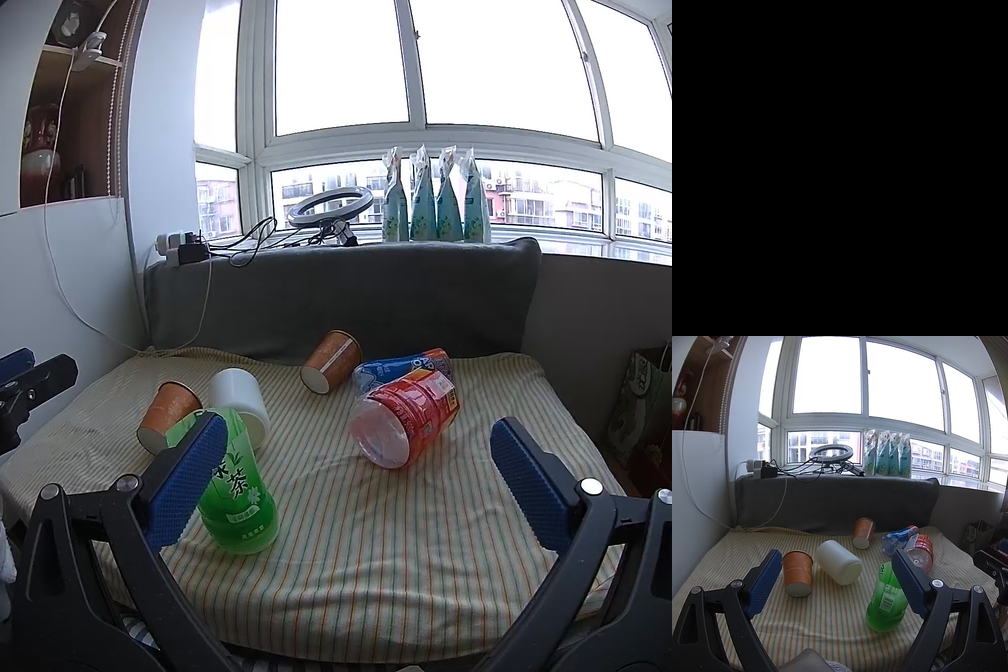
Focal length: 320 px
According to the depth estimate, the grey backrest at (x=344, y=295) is 21.9 inches from the camera.
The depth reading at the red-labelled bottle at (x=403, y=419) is 10.6 inches.
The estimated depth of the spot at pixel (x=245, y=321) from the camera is 24.0 inches.
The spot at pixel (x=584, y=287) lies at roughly 17.7 inches from the camera.
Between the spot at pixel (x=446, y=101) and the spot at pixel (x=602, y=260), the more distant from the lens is the spot at pixel (x=446, y=101).
